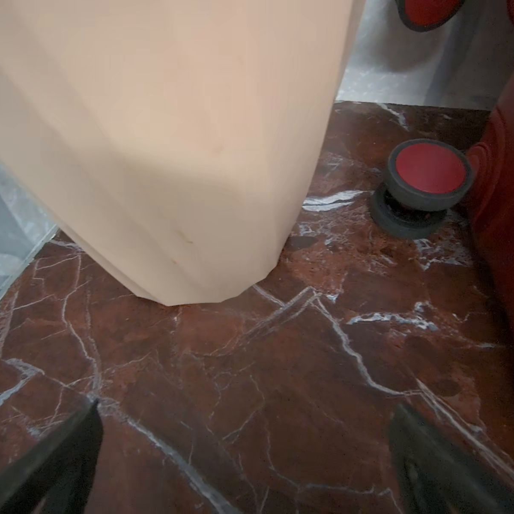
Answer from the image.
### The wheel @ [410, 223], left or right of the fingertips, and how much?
12.7cm to the right.

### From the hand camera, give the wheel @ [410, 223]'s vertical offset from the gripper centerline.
0.9cm up.

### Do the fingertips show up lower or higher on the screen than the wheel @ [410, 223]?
Lower.

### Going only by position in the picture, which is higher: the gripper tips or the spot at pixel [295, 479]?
The gripper tips.

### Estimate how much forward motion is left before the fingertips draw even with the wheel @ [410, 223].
14.4cm.

